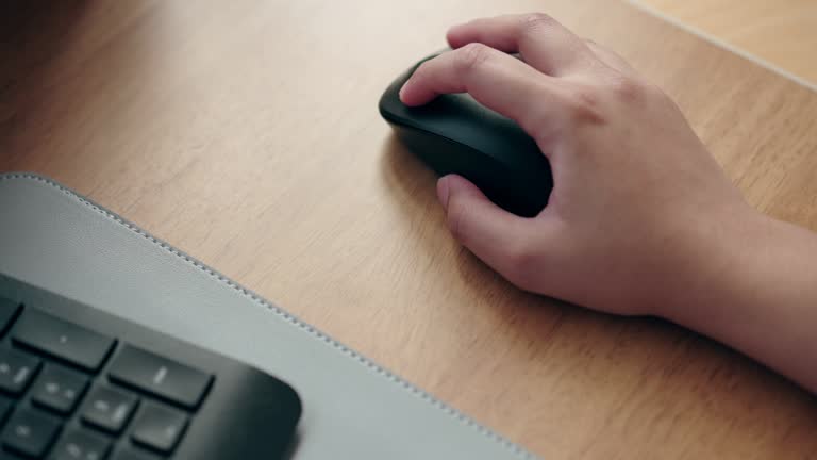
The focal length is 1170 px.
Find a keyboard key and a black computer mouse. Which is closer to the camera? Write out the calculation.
Keyboard key: at (160, 376), depth ≈ 41.8 cm
Black computer mouse: at (472, 147), depth ≈ 48.2 cm
Comparison: 41.8 < 48.2
Closer to the camera: keyboard key
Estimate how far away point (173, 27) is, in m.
0.56
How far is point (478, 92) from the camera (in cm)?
48.8
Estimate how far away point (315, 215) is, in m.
0.49
